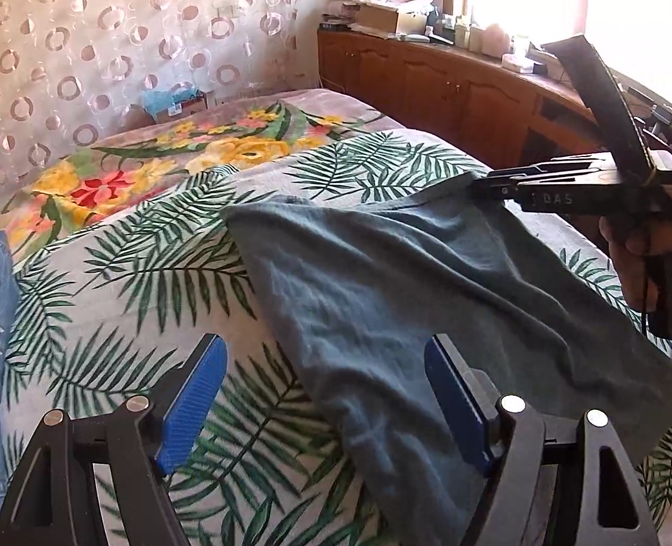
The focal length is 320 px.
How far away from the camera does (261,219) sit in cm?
19.4

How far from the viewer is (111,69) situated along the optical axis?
3.617 feet

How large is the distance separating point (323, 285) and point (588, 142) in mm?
1138

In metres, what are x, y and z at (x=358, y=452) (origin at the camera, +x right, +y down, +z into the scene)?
(0.010, 0.076, 0.120)

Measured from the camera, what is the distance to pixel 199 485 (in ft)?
0.38

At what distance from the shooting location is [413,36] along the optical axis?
3.914ft

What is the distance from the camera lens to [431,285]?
0.17 m

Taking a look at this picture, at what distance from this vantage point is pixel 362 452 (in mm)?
120

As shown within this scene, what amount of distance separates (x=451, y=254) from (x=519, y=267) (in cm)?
5.6

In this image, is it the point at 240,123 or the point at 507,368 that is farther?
the point at 240,123

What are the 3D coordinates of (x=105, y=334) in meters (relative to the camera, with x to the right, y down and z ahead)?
(-0.147, 0.041, 0.164)

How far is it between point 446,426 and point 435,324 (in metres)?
0.05

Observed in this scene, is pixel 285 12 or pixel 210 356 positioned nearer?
pixel 210 356

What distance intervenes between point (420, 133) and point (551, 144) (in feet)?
3.00

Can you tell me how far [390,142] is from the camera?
33.2 centimetres

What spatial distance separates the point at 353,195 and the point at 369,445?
0.639 ft

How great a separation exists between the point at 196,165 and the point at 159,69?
1.06m

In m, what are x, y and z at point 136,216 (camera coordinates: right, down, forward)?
(-0.176, -0.049, 0.243)

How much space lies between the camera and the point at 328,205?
0.25m

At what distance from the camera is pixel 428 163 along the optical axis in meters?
0.30

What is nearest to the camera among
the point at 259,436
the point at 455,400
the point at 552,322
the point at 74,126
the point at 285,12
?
the point at 455,400

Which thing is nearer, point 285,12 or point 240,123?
point 240,123

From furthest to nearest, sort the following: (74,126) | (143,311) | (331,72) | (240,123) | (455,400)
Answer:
(331,72), (74,126), (240,123), (143,311), (455,400)
